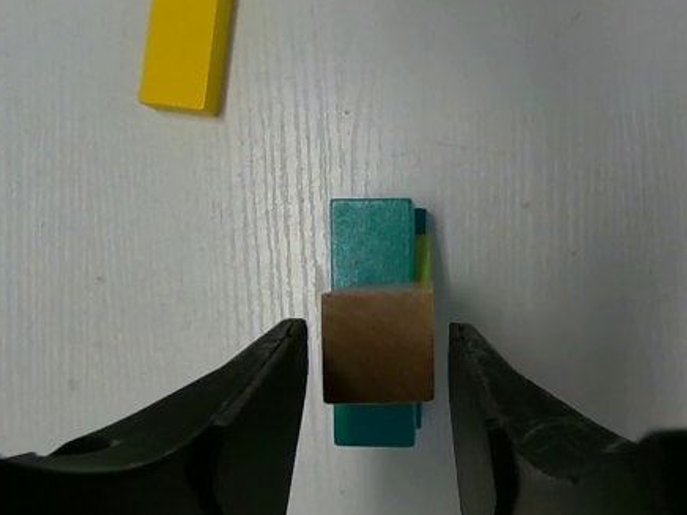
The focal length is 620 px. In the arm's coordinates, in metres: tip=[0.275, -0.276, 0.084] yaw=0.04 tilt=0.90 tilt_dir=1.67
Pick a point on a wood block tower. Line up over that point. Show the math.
Wood block tower: pixel (375, 340)
Where the gripper would land: (375, 336)
Error right in the image ≈ 0.002 m
Error up in the image ≈ 0.000 m
Image right, in the arm's axes = (cos(yaw), sin(yaw)) = (cos(0.04), sin(0.04)) = (0.999, 0.040)
Image up, in the arm's axes = (-sin(yaw), cos(yaw)) = (-0.040, 0.999)
Move = error right * image right + error up * image up = 0.002 * (0.999, 0.040) + 0.000 * (-0.040, 0.999) = (0.002, 0.000) m
Goal = tip + move = (0.275, -0.276) + (0.002, 0.000) = (0.277, -0.276) m
Distance to move = sqrt(0.002^2 + 0.000^2) = 0.002 m
Already lined up (within 0.02 m)? 0.002 < 0.02, so yes
